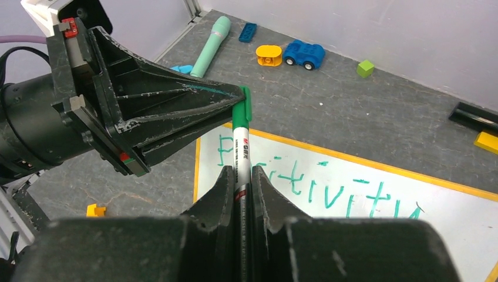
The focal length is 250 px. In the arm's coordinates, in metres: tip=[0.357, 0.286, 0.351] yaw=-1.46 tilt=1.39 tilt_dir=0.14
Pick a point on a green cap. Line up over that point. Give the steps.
Green cap: at (242, 108)
Spot straight below the gripper: (245, 171)
Gap right in the picture ≈ -0.003 m
Gap up in the picture ≈ 0.047 m
Picture right, in the arm's axes = (cos(yaw), sin(yaw)) = (cos(-1.46), sin(-1.46)) = (0.111, -0.994)
Picture up, in the arm's axes = (-sin(yaw), cos(yaw)) = (0.994, 0.111)
Move = gap right × picture right + gap up × picture up = -0.003 × (0.111, -0.994) + 0.047 × (0.994, 0.111) = (0.046, 0.008) m
Target = tip + move = (0.357, 0.286) + (0.046, 0.008) = (0.403, 0.294) m
Distance to move = √(0.046² + 0.008²) = 0.047 m
Lined up before moving (within 0.02 m)? 0.047 ≥ 0.02, so no
